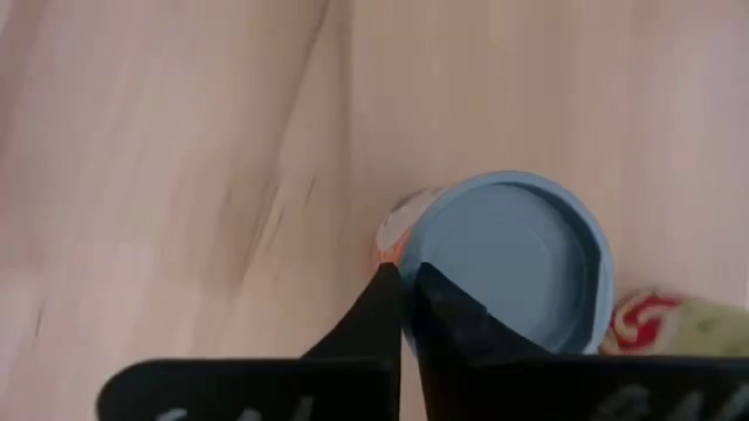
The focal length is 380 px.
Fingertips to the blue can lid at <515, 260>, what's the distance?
1.3 inches

